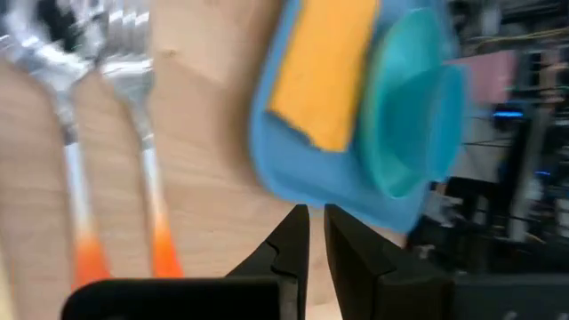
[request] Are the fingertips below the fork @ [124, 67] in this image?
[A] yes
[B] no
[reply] [A] yes
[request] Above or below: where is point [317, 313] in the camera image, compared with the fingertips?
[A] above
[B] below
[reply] [B] below
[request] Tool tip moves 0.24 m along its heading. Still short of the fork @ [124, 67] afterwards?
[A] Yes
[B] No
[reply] [B] No
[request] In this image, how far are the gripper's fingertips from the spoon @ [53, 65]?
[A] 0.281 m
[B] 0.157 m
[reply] [B] 0.157 m
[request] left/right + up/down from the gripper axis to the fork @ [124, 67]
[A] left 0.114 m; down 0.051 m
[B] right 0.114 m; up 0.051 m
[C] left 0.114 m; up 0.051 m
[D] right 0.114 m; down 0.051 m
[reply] [C] left 0.114 m; up 0.051 m
